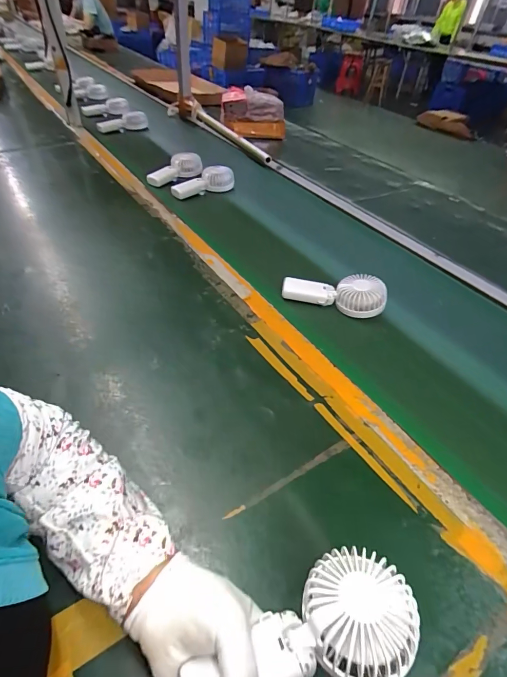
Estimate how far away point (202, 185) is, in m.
0.969
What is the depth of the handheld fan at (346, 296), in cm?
67.5
